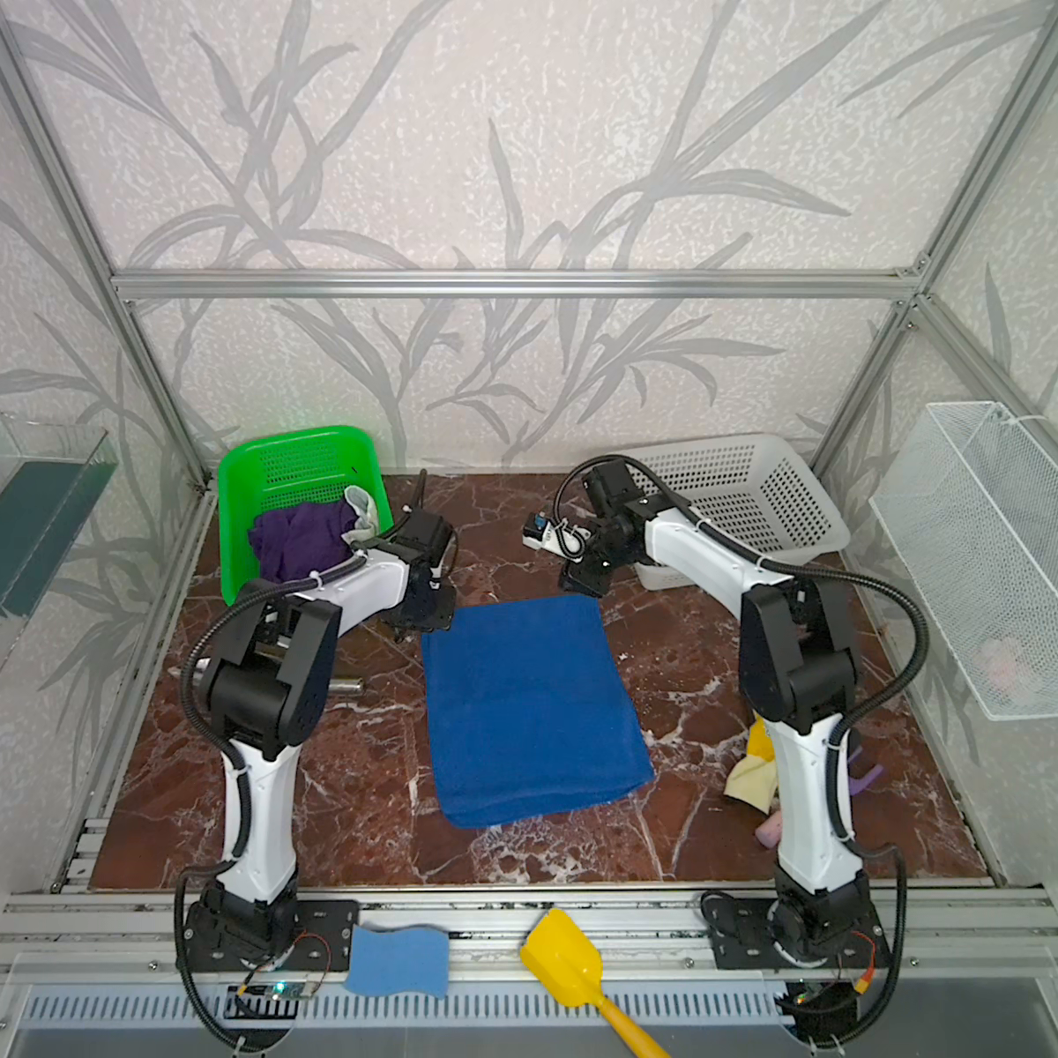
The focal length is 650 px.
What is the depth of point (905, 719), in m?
0.94
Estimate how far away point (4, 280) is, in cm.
78.1
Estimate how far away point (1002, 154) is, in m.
0.82
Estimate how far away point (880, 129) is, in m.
0.83
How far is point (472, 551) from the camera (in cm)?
112.8
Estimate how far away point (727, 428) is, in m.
1.23
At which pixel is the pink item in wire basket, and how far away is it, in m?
(998, 663), 0.749 m
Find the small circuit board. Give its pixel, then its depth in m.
(282, 1000), 0.725 m
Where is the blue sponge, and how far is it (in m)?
(399, 958), 0.710 m
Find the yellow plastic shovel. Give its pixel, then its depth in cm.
(562, 954), 72.8 cm
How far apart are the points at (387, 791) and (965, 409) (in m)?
0.89
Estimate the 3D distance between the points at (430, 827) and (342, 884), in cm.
12.4
